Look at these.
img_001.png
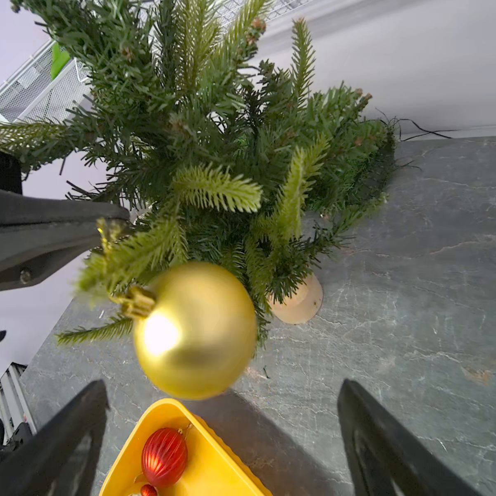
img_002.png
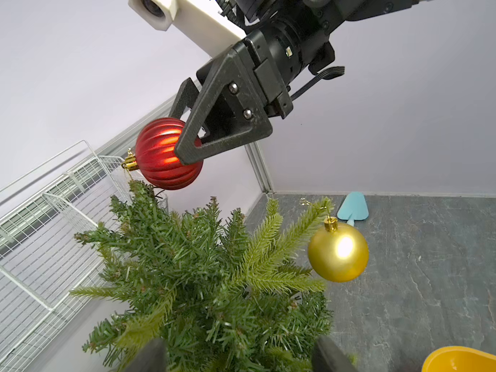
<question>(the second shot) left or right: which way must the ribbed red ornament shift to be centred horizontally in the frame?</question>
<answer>right</answer>
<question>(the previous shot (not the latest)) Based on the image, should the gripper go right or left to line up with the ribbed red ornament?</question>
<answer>left</answer>
